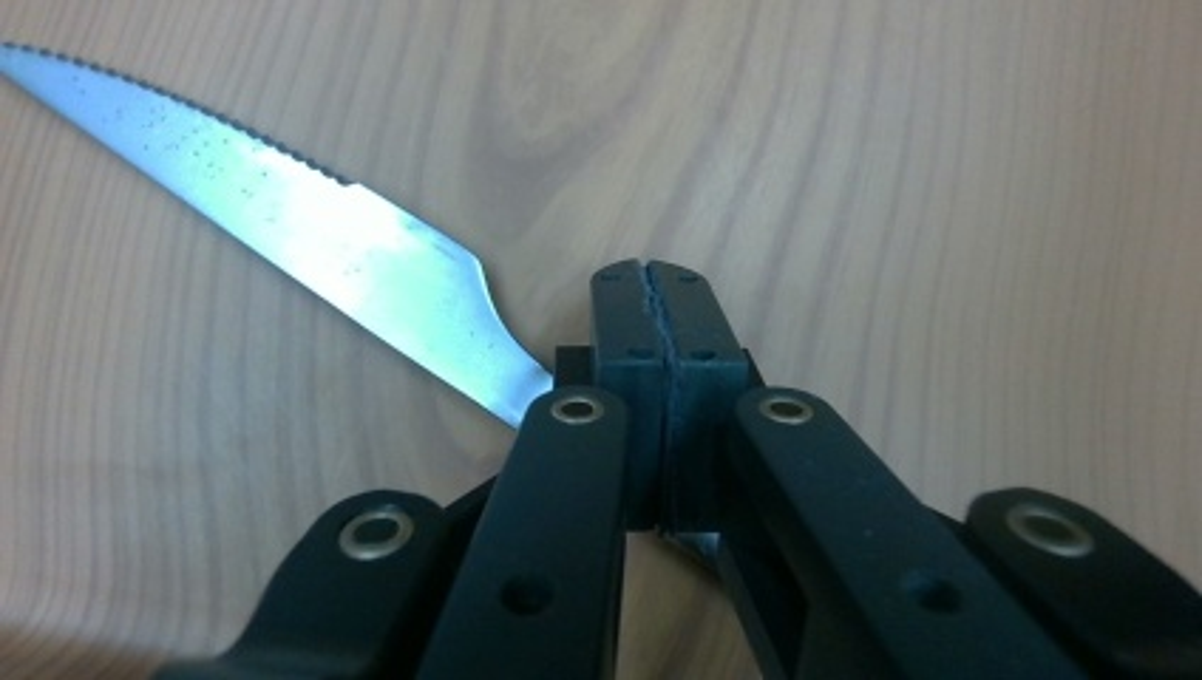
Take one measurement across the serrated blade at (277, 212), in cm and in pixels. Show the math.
Physical size ≈ 1.8 cm
Opposite edges: (253, 247), (310, 166)
Size in the image = √((310 − 253)² + (247 − 166)²) = 99 px
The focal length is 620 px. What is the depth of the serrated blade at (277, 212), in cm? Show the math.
Distance from the camera = focal length × physical size / size in the image = 620 × 1.8 / 99 = 11.3 cm
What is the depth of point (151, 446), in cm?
10.8
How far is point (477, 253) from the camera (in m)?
0.115
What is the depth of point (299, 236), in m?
0.112
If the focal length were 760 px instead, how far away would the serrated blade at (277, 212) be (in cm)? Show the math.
Distance from the camera = focal length × physical size / size in the image = 760 × 1.8 / 99 = 13.8 cm
